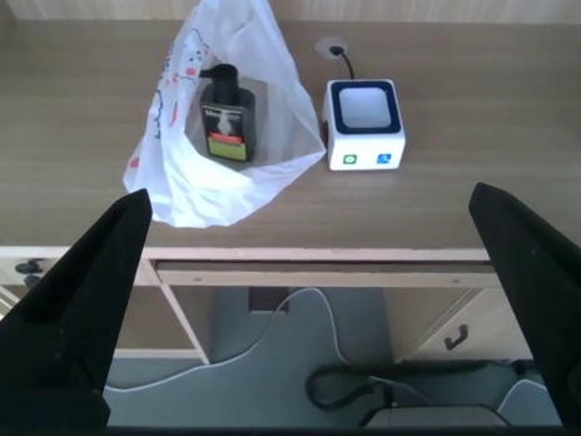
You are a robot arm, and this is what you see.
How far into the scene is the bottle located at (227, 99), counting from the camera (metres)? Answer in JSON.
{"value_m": 0.486}
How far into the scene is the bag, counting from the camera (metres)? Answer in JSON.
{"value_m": 0.445}
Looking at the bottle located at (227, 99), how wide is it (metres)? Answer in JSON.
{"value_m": 0.063}
